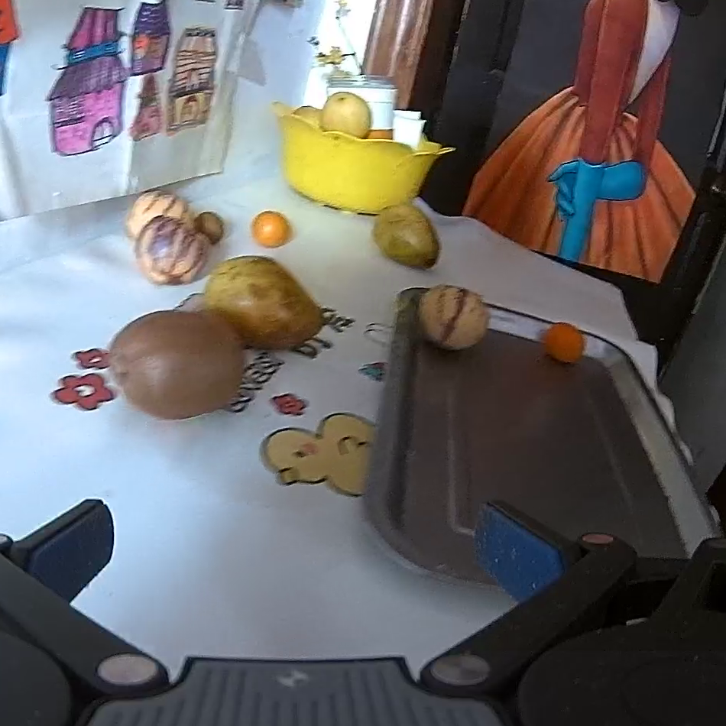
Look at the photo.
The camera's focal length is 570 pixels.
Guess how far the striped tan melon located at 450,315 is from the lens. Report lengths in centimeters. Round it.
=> About 36 centimeters
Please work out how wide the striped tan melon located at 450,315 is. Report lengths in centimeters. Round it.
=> About 5 centimeters
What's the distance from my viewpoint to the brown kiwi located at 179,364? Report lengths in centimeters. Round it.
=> About 23 centimeters
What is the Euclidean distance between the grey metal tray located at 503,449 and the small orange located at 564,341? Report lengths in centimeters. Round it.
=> About 15 centimeters
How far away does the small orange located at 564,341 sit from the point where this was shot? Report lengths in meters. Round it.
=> About 0.39 meters
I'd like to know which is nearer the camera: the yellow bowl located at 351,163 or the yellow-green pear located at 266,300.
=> The yellow-green pear
